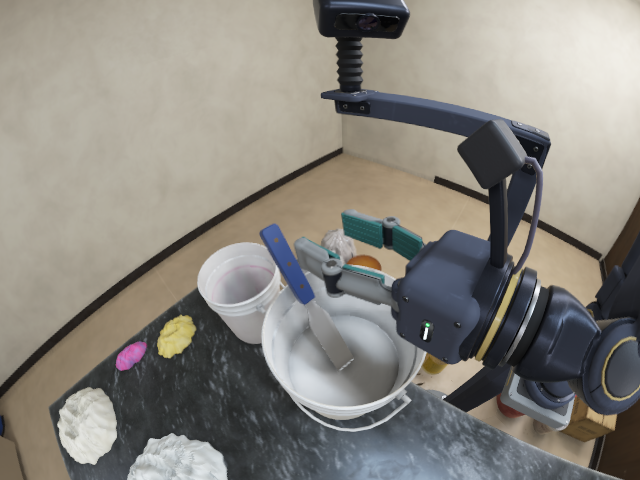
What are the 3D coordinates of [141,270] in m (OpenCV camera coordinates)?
(-1.526, 0.261, 1.846)

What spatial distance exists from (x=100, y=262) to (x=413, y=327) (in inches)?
88.69

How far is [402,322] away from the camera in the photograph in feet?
0.47

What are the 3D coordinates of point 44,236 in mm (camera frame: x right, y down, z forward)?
(-1921, -24, 1072)

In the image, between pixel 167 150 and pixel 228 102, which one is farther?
pixel 228 102

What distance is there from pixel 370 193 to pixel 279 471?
249.2cm

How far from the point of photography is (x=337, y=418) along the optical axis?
0.36 metres

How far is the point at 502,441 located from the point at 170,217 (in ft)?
7.70

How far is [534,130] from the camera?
0.20m

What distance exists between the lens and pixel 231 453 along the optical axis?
1.103 ft

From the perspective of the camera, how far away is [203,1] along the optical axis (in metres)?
1.22

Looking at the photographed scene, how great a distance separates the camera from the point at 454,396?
0.71m

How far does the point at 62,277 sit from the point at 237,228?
162.0 centimetres

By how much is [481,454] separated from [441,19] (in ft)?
9.44

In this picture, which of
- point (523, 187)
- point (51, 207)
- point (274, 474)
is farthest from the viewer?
point (51, 207)

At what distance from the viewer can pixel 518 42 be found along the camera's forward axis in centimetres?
127.1

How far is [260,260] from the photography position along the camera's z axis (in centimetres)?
52.4

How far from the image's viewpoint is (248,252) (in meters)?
0.52

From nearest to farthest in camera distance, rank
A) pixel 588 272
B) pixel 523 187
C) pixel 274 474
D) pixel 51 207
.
pixel 523 187 < pixel 274 474 < pixel 51 207 < pixel 588 272

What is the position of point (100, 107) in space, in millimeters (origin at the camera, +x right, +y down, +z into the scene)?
(-1443, -871, 1111)

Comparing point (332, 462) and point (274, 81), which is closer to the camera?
point (332, 462)

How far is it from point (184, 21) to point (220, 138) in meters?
1.06

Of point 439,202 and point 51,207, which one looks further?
point 439,202
